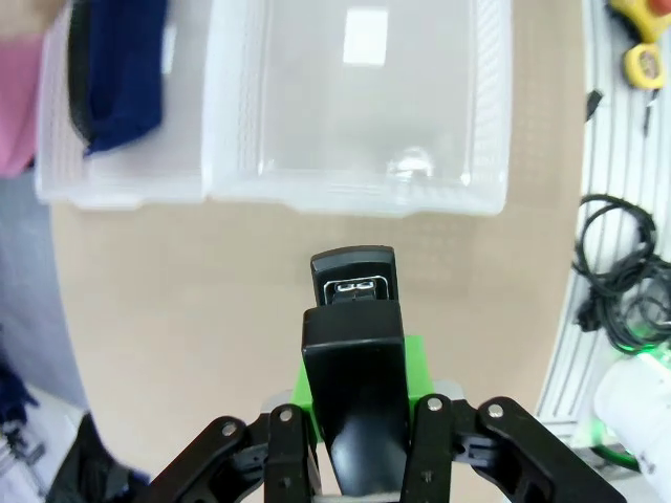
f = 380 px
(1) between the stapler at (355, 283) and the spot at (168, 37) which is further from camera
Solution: spot at (168, 37)
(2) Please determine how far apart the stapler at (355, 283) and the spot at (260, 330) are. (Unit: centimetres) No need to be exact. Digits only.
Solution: 26
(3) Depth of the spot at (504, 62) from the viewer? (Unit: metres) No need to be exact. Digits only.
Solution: 0.22
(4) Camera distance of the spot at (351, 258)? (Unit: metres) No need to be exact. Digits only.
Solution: 0.14
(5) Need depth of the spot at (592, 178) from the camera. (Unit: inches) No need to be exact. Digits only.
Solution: 16
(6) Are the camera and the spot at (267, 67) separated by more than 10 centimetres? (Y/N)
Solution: Y
